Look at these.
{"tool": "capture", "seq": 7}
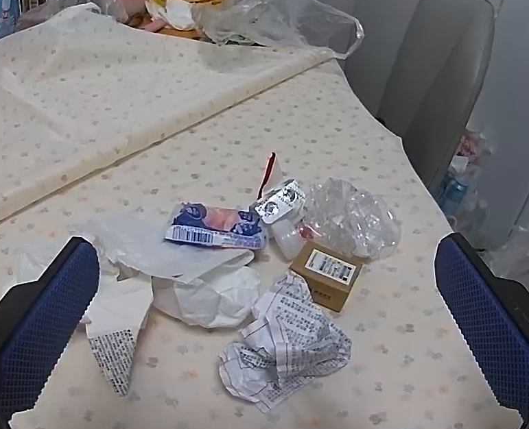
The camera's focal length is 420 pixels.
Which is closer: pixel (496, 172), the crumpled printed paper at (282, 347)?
the crumpled printed paper at (282, 347)
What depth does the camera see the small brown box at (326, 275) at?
29.2 cm
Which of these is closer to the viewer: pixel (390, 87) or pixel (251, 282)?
pixel (251, 282)
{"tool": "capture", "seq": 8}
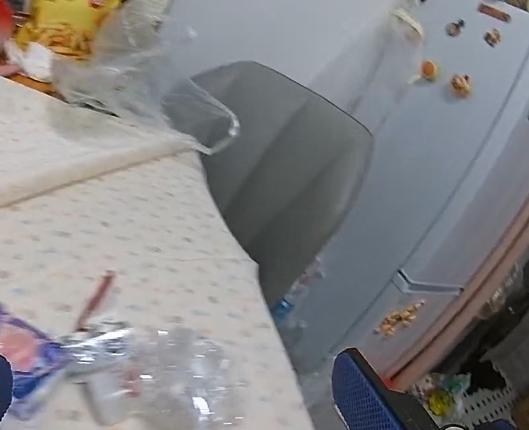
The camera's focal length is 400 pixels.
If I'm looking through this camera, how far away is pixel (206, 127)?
58.7 cm
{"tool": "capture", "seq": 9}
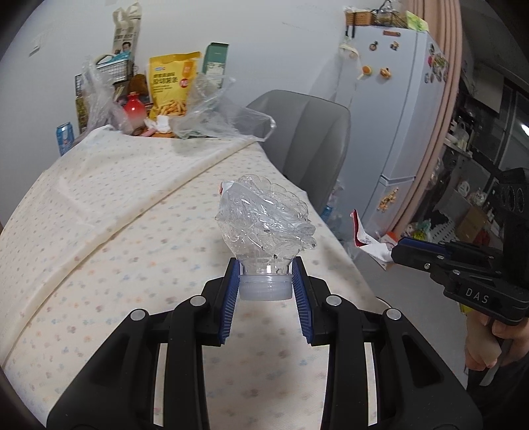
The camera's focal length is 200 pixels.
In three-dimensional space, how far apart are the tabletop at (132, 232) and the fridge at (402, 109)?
110.9 cm
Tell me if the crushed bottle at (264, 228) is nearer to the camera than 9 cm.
no
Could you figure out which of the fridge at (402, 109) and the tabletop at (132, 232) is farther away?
the fridge
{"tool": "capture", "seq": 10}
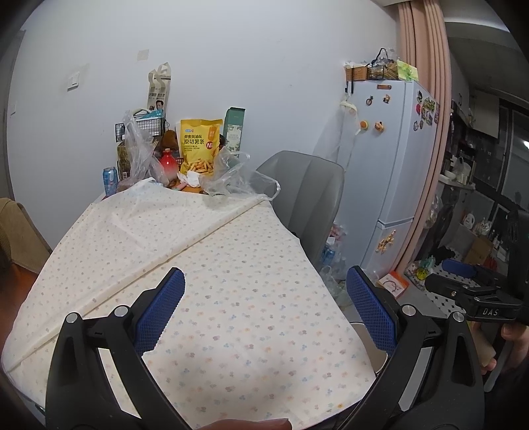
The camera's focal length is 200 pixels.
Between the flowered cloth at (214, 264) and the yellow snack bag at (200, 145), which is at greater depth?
the yellow snack bag
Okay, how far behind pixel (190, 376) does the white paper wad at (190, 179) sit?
65.1 cm
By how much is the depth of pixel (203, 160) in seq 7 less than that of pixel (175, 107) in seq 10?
49.6 cm
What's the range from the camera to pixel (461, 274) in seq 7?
9.8 cm
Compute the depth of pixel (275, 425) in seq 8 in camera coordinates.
26.8 cm
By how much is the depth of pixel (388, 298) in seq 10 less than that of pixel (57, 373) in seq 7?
15.9 cm
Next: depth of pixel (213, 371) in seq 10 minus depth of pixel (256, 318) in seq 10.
-9.7 cm
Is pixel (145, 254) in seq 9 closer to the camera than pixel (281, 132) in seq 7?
yes
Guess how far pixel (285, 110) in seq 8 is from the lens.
86.2 cm
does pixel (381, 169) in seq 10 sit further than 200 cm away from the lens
no
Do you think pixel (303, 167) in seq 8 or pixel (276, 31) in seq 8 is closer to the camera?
pixel (303, 167) in seq 8
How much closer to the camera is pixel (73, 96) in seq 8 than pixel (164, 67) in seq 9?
11.3 cm
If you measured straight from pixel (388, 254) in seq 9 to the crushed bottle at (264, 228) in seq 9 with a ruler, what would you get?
14.6 cm
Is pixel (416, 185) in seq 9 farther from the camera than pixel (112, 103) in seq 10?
yes
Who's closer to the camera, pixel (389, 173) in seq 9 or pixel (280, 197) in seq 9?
pixel (280, 197) in seq 9
